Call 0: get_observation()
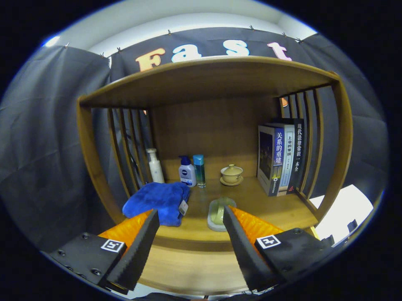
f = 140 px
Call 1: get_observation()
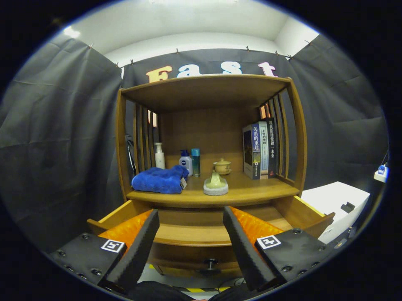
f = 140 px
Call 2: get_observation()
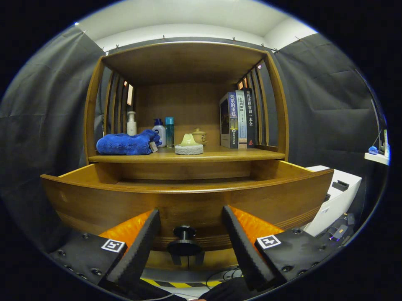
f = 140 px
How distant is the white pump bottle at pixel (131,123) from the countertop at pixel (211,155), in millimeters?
About 406 millimeters

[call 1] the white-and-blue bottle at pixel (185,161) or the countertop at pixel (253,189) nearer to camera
The countertop

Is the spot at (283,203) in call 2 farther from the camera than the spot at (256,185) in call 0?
No

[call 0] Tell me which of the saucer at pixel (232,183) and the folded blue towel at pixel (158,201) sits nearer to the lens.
The folded blue towel

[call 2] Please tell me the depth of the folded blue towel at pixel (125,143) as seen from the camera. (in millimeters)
About 318 millimeters

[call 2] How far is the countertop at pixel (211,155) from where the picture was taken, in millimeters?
About 328 millimeters

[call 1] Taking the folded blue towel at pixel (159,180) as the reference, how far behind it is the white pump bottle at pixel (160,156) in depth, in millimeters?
About 221 millimeters

